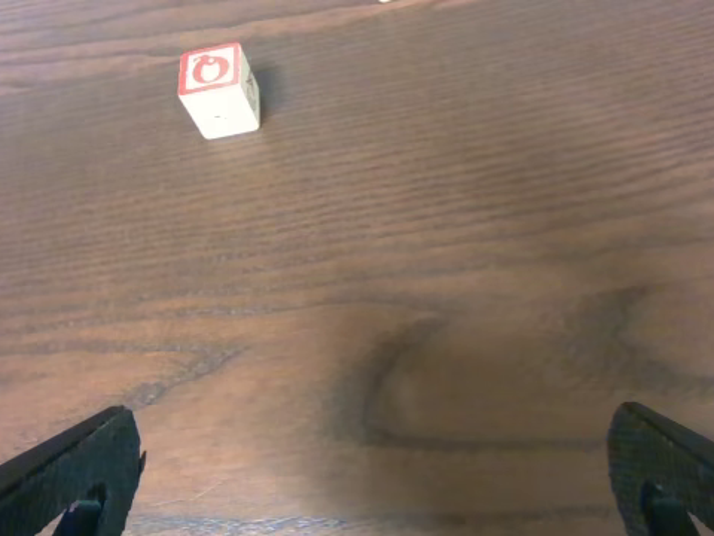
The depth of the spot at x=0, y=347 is 21.2 centimetres.
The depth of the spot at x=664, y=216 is 19.4 centimetres.
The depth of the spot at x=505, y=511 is 15.8 centimetres.
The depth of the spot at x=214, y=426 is 18.4 centimetres.
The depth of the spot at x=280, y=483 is 17.2 centimetres.
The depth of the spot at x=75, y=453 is 7.7 centimetres.
